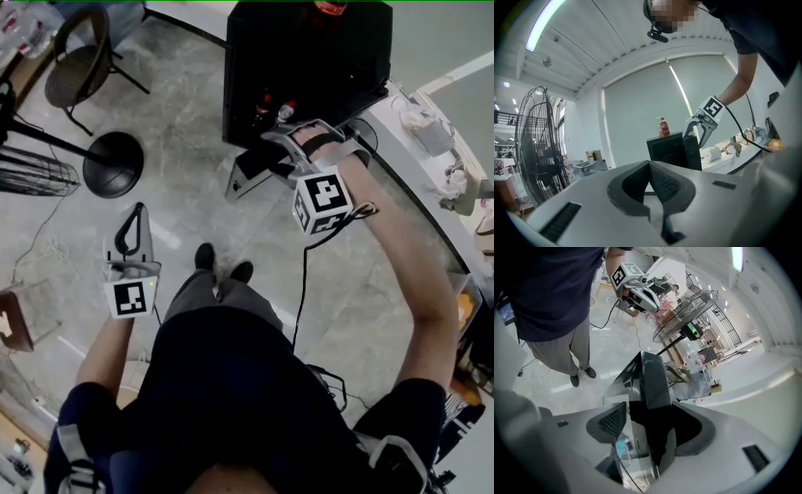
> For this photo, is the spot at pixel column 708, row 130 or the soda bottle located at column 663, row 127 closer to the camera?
spot at pixel column 708, row 130
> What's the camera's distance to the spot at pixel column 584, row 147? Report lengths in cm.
153.0
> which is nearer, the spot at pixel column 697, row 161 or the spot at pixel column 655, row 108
spot at pixel column 697, row 161
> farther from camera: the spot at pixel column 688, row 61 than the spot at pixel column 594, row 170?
yes
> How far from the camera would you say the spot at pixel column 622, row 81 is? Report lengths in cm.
158.9
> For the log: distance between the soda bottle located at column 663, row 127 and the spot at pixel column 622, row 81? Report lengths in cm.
163.0
